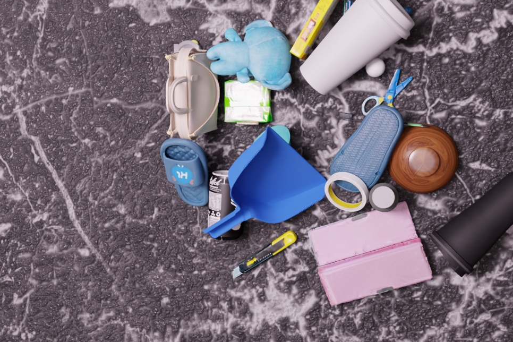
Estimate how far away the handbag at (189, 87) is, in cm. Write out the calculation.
Edge pixels: (192, 47), (191, 138)
Physical span parallel to the image plane ≈ 19.2 cm
Span in pixels = sqrt((192 - 191)^2 + (138 - 47)^2) = 91 px
Focal length ≈ 490 px
Depth = focal length * physical span / span in pixels = 490 * 19.2 / 91 = 103.4 cm
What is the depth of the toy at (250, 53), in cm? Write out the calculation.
Edge pixels: (206, 54), (291, 54)
Physical span parallel to the image plane ≈ 18.1 cm
Span in pixels = 291 - 206 = 85 px
Depth = focal length * physical span / span in pixels = 490 * 18.1 / 85 = 104.3 cm
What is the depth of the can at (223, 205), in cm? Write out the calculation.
Edge pixels: (212, 171), (230, 239)
Physical span parallel to the image plane ≈ 15.9 cm
Span in pixels = sqrt((230 - 212)^2 + (239 - 171)^2) = 70 px
Depth = focal length * physical span / span in pixels = 490 * 15.9 / 70 = 111.3 cm
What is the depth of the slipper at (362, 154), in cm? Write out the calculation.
Edge pixels: (398, 111), (341, 188)
Physical span parallel to the image plane ≈ 20.0 cm
Span in pixels = sqrt((398 - 341)^2 + (188 - 111)^2) = 96 px
Depth = focal length * physical span / span in pixels = 490 * 20.0 / 96 = 102.1 cm
